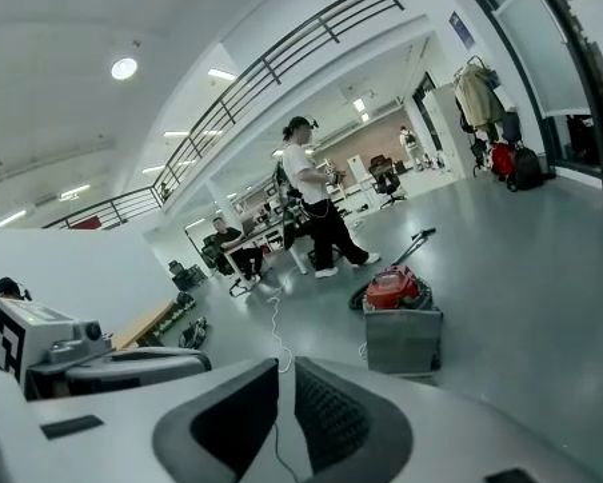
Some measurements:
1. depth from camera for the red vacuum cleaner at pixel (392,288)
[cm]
About 80.5 centimeters.
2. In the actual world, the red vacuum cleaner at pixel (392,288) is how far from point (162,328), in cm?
About 415.9 centimeters.
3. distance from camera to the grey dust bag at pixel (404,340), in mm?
About 702 millimeters.
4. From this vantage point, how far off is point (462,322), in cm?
About 89.4 centimeters.
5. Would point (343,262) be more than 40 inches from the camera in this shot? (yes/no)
Yes.
